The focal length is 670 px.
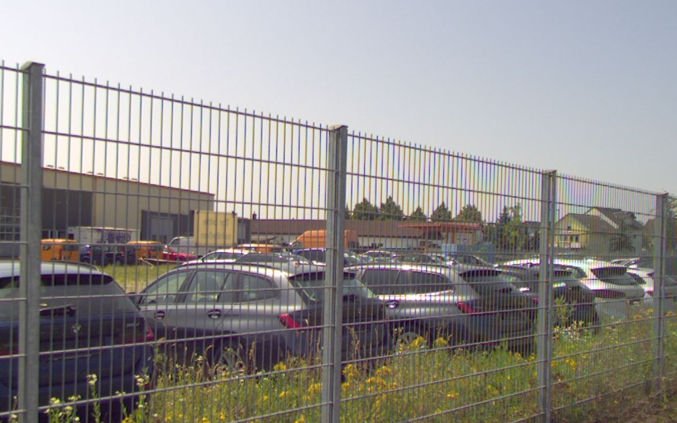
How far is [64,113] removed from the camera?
2.35 meters

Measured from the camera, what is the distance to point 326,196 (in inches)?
138

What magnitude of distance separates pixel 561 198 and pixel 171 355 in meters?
4.47

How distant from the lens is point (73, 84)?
8.21 feet

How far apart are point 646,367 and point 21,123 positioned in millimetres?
6522

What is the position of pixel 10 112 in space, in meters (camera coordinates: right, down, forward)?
(-1.17, -0.34, 2.29)

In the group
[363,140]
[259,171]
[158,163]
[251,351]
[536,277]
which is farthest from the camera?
[251,351]

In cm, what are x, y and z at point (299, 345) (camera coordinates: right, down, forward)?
(-38, 125, 641)

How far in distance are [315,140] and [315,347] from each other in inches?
127

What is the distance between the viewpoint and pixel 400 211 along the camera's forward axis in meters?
4.03

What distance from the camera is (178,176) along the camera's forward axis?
2806mm

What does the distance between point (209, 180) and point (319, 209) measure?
0.73m

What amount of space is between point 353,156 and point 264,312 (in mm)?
977

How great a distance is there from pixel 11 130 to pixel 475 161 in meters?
3.05

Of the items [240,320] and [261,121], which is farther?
[240,320]

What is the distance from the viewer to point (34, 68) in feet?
7.45

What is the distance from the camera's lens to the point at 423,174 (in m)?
4.27

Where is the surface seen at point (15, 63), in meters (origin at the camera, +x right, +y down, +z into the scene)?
(-1.15, -0.51, 2.30)

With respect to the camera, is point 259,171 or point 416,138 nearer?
point 259,171

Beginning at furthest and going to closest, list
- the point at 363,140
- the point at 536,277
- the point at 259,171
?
1. the point at 536,277
2. the point at 363,140
3. the point at 259,171

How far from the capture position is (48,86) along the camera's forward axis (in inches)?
93.8

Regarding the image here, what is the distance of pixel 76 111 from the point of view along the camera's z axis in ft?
8.17

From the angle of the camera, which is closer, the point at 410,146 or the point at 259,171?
the point at 259,171
